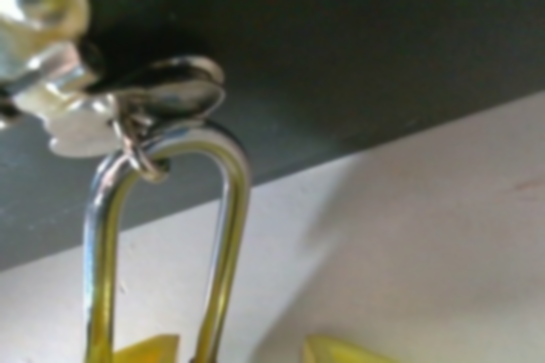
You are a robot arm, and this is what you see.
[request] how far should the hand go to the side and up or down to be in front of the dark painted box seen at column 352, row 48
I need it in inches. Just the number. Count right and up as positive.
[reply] [0.6, 2.6]
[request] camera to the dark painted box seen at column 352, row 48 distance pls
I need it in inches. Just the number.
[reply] 2.3
